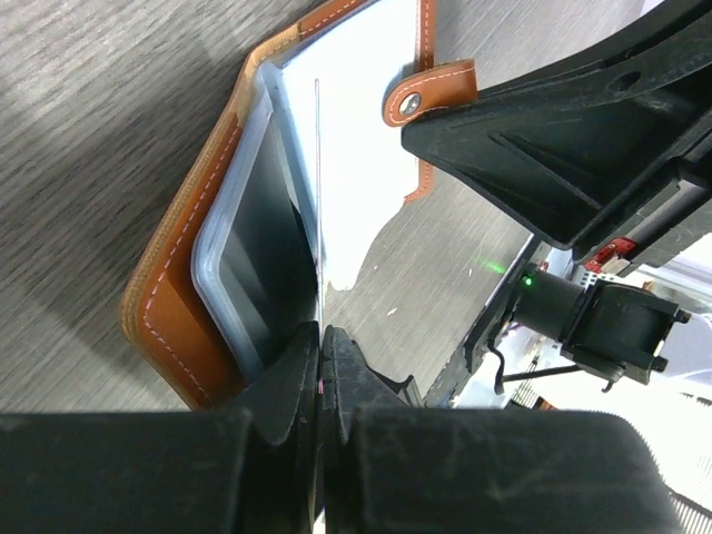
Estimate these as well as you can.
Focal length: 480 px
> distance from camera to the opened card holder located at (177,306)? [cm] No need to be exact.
It's 10 centimetres away.
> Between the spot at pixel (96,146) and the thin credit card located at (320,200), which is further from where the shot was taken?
The thin credit card located at (320,200), I'd say.
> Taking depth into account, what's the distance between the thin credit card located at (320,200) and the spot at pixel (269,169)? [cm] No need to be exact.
~3 centimetres
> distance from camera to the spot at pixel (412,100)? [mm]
It's about 176 millimetres away.
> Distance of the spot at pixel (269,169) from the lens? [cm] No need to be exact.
The depth is 13 centimetres.
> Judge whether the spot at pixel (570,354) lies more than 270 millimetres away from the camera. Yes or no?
yes
